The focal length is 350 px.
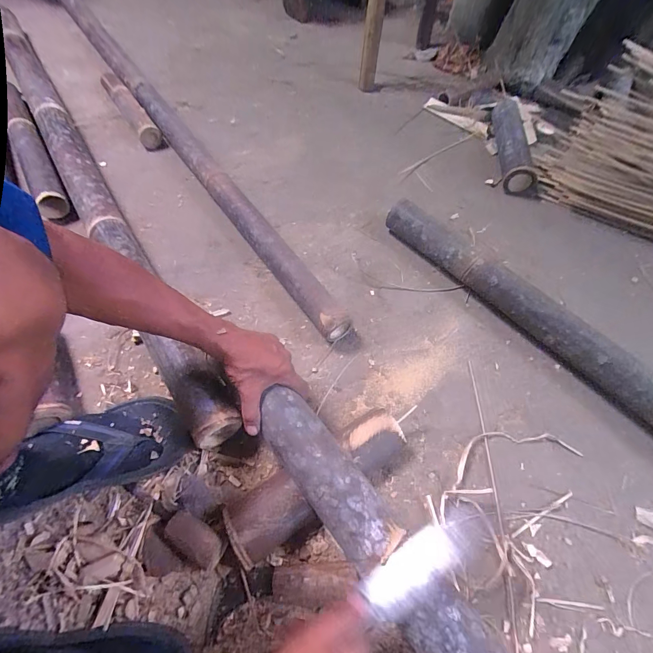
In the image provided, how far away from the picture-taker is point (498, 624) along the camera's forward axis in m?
0.46

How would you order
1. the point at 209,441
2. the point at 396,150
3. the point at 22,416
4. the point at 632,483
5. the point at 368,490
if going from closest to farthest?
the point at 22,416
the point at 368,490
the point at 209,441
the point at 632,483
the point at 396,150

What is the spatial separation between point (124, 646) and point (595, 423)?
77.9 cm

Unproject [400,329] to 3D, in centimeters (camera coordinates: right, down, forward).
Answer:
(14.8, 0.5, 69.5)

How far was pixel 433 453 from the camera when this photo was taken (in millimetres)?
570

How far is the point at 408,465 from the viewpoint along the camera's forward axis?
0.56 metres

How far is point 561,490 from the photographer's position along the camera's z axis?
55.6 centimetres

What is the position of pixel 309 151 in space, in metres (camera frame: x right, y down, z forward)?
(-0.054, -0.557, 1.101)

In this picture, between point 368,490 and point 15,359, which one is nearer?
point 15,359

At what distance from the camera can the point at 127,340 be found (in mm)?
638

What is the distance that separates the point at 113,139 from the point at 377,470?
41.68 inches

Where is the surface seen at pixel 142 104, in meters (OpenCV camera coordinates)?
(-0.516, -0.620, 0.967)

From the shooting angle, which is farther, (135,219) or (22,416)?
(135,219)

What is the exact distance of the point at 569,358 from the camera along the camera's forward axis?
63.9 centimetres

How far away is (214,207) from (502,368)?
28.80 inches

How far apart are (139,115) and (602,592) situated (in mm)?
1398

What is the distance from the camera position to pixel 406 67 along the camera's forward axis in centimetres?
129.3

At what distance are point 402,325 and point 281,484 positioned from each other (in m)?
0.38

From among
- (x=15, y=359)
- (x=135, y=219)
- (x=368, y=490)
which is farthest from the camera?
(x=135, y=219)

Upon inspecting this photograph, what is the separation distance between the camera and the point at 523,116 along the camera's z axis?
42.92 inches

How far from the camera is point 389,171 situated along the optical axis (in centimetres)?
101.2

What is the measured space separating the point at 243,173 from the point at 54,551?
0.84 m

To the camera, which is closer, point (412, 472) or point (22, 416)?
point (22, 416)
